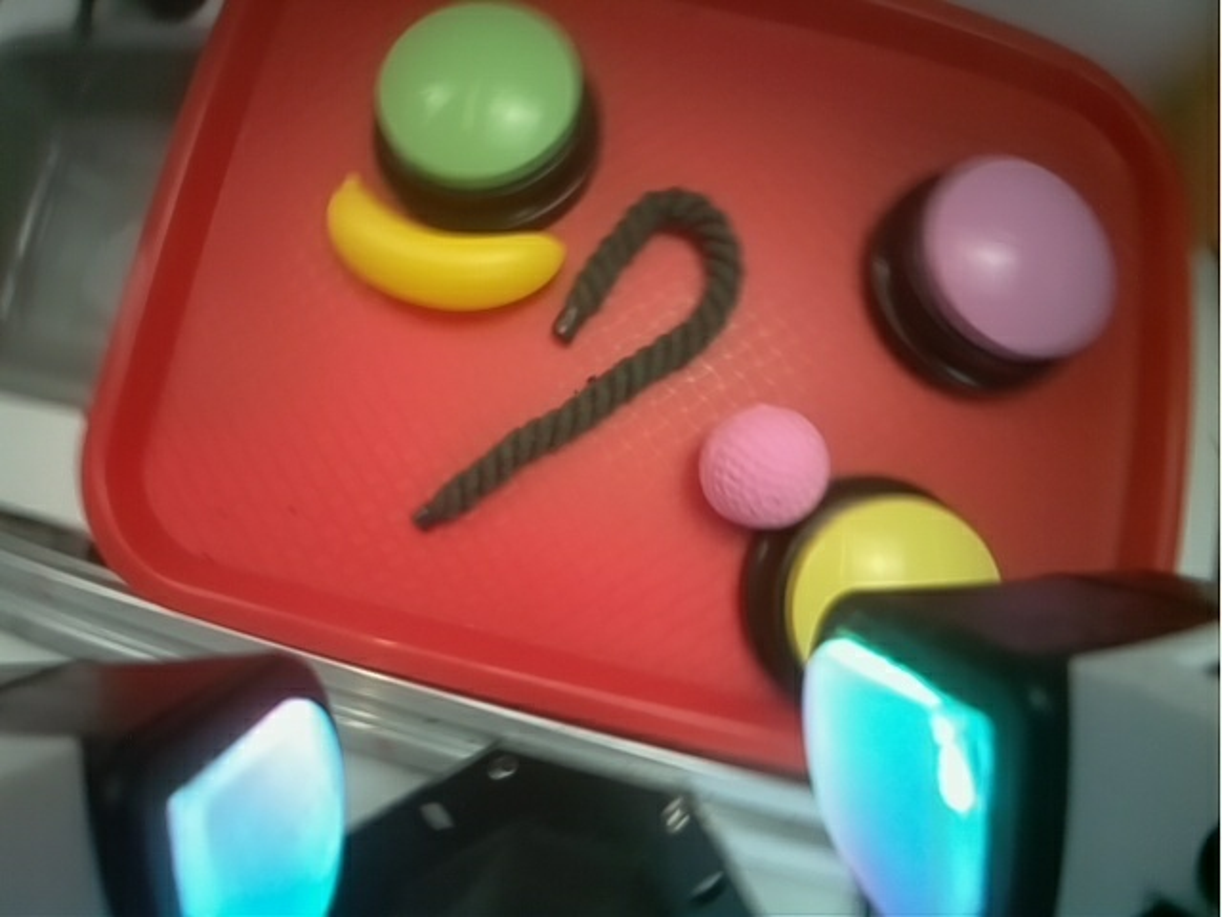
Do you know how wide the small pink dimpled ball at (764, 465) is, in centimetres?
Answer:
4.2cm or so.
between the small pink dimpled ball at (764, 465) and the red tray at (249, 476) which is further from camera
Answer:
The red tray.
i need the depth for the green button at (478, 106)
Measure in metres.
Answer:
Maybe 0.204m.
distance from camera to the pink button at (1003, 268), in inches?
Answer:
Somewhere near 8.0in.
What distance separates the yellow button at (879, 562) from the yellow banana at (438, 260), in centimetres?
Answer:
It's about 17.5cm.
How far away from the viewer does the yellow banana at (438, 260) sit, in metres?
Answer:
Its depth is about 0.213m.
